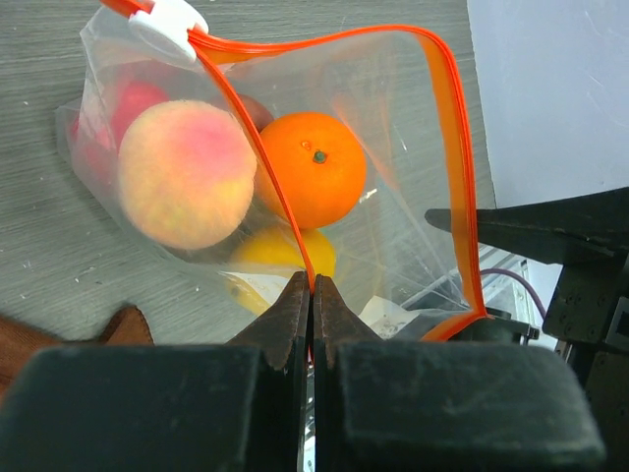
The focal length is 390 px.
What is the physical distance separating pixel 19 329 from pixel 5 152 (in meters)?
0.123

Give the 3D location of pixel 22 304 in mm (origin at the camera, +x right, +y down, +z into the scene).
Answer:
(-210, 48, 273)

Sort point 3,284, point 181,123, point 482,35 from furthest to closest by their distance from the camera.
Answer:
1. point 482,35
2. point 3,284
3. point 181,123

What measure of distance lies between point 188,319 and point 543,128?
595 millimetres

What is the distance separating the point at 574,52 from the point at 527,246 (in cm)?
51.6

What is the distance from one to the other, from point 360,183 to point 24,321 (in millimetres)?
258

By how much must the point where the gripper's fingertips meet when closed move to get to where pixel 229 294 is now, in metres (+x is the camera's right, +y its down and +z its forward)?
(-0.080, 0.037, 0.219)

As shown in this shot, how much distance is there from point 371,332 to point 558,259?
14.6 centimetres

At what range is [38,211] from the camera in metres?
0.277

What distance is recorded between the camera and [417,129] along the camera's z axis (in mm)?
519

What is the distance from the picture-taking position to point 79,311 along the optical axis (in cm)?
29.4

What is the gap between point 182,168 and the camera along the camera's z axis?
7.41 inches

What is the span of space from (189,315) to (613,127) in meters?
0.609

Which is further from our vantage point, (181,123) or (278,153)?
(278,153)

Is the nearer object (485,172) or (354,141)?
(354,141)

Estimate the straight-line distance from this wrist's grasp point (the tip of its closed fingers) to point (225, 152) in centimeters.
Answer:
8.9

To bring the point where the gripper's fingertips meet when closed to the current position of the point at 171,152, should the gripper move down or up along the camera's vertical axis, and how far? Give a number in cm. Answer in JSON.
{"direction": "up", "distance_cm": 5.8}

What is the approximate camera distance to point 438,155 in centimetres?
54.1

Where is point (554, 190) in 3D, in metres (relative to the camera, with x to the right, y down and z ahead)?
(0.392, -0.077, 0.623)

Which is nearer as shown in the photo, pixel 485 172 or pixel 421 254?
pixel 421 254

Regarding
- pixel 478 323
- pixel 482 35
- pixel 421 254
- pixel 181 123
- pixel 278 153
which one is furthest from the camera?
pixel 482 35

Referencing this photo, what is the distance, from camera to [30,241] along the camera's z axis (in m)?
0.275

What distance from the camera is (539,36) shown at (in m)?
0.565

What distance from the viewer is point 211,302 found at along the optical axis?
358mm

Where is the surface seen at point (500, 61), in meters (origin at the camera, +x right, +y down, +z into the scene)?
(0.301, -0.285, 0.617)

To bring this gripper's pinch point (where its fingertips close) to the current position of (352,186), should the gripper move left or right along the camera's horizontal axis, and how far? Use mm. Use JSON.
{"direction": "right", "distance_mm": 25}

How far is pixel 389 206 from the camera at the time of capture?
49.4 centimetres
